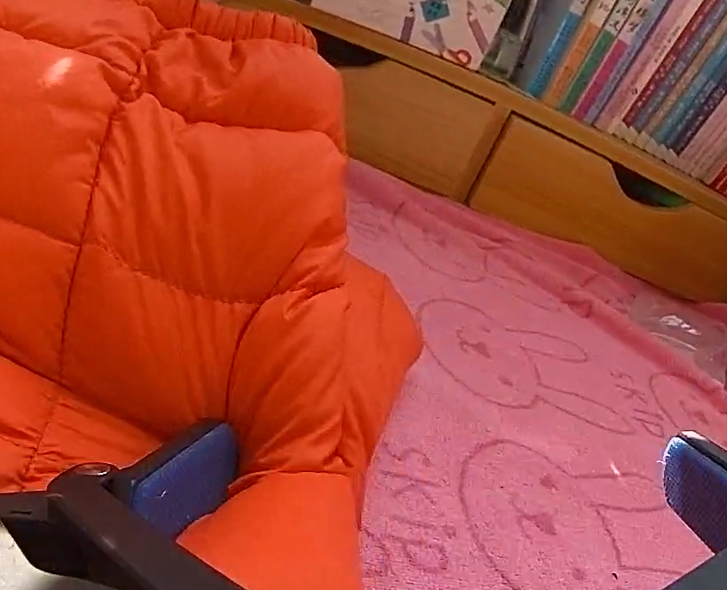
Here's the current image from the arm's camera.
From the lens, the point at (507, 274) is about 14.9 inches away.
The distance from the camera to the point at (533, 455) is 9.5 inches.
The image puts the point at (430, 280) at a depth of 13.2 inches.
In the depth comparison of the point at (437, 253) and the point at (690, 118), the closer one is the point at (437, 253).
Measured from the camera, the point at (407, 282) is 12.7 inches away.
